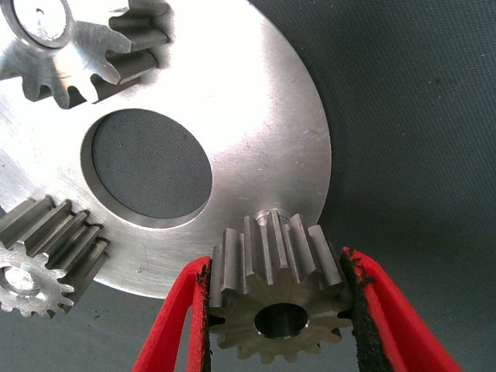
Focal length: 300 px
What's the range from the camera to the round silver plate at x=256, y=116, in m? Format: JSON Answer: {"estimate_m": 0.101}
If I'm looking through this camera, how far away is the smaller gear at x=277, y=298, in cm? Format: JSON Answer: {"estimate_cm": 8.0}
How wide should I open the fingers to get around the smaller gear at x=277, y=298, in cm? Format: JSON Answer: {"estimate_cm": 3.8}
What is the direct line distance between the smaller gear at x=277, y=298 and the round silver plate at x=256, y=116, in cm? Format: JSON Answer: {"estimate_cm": 5.8}
